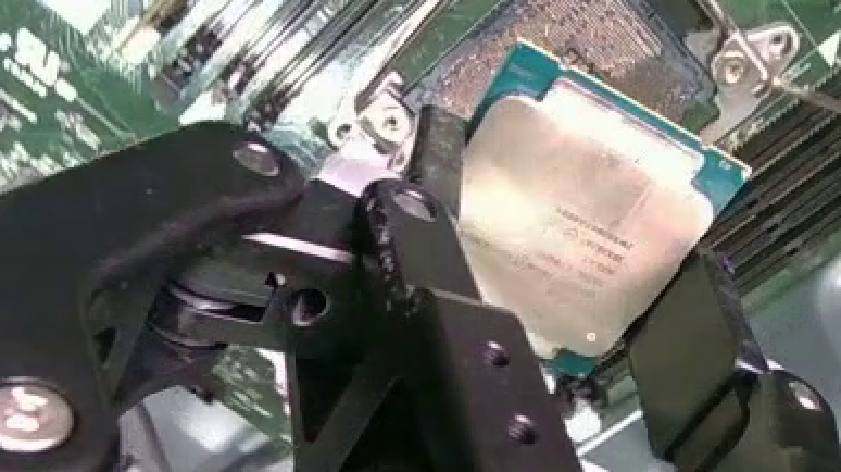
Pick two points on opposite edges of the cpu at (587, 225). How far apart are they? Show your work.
Actual size ≈ 4.2 cm
Edges: (463, 152), (673, 276)
Size in pixels = √((673 - 463)² + (276 - 152)²) = 244 px
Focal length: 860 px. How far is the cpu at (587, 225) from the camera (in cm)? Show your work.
Distance = focal length · actual size / size in pixels = 860 · 4.2 / 244 = 14.8 cm
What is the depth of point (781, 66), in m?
0.213
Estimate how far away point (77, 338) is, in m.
0.068
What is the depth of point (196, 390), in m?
0.265
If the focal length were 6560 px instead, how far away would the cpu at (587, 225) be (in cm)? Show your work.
Distance = focal length · actual size / size in pixels = 6560 · 4.2 / 244 = 112.9 cm
